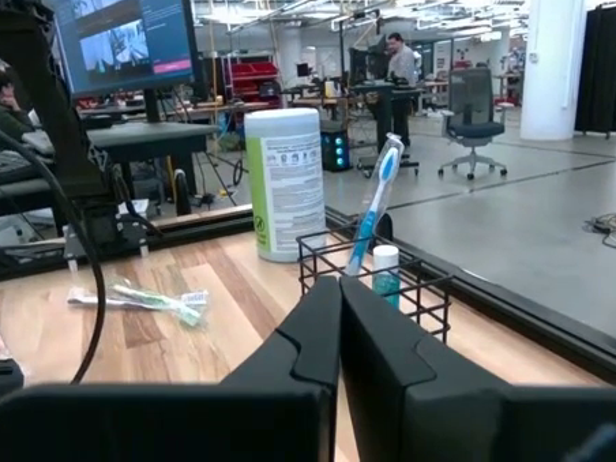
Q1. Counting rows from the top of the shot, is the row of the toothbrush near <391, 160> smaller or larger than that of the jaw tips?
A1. Smaller.

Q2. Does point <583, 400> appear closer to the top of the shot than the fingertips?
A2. No.

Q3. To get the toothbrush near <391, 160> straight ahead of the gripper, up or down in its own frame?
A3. down

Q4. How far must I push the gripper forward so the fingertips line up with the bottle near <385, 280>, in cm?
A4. 26

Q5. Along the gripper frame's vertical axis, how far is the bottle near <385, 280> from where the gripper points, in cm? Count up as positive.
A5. -14

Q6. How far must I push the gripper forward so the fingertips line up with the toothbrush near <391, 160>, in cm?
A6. 31

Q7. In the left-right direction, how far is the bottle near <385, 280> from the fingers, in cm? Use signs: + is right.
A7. 7

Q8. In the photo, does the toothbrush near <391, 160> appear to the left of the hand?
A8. No.

